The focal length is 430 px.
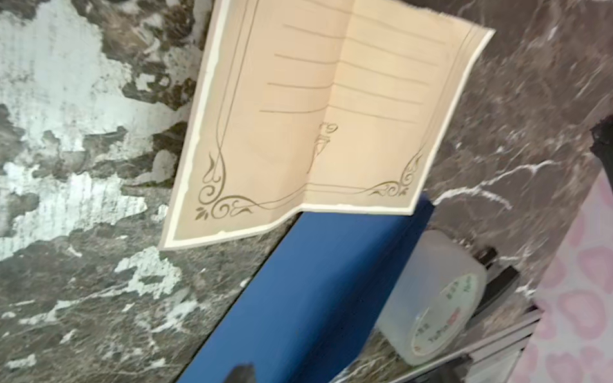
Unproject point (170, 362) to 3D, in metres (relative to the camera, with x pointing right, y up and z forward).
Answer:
(-0.079, -0.093, 0.275)

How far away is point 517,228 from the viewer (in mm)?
481

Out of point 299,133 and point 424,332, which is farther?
point 424,332

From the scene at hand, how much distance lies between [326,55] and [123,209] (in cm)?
11.7

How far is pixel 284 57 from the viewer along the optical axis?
0.19 meters

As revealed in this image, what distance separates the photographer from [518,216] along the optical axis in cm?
46.3

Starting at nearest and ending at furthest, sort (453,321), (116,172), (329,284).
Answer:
(116,172)
(329,284)
(453,321)

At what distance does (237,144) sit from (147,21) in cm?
6.2

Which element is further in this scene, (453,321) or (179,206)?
(453,321)

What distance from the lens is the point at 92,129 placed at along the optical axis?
0.592 feet

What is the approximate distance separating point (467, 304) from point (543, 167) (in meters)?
0.17

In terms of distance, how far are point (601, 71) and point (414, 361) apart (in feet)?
1.08

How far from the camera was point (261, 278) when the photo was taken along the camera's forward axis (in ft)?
0.92

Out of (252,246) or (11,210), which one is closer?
(11,210)

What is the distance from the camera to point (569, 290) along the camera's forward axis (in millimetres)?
682

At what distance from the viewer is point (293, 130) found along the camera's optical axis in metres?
0.22

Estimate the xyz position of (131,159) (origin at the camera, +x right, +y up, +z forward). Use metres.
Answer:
(-0.075, 0.014, 0.195)

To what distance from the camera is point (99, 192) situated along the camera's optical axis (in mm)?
196

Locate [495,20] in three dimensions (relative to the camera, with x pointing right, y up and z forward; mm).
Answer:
(132, 112, 281)

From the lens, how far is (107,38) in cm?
16.5

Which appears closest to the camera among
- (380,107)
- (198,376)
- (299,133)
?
(299,133)

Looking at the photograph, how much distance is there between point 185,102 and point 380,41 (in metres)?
0.11
